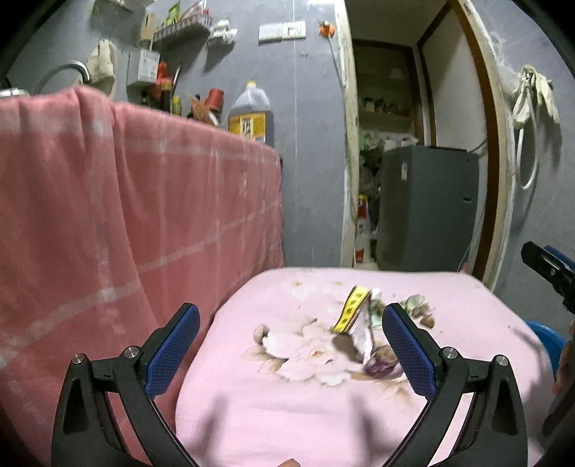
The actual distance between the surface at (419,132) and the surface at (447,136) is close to 372 millimeters.
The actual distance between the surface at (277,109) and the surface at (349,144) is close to 259 millimeters.
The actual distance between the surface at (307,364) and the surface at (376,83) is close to 2200 millimeters.
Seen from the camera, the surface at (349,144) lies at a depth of 633 millimeters.
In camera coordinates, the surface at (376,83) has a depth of 1517 millimeters.
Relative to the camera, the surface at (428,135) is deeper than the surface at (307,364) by 1279 millimeters.
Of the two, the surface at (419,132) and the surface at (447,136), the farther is the surface at (419,132).
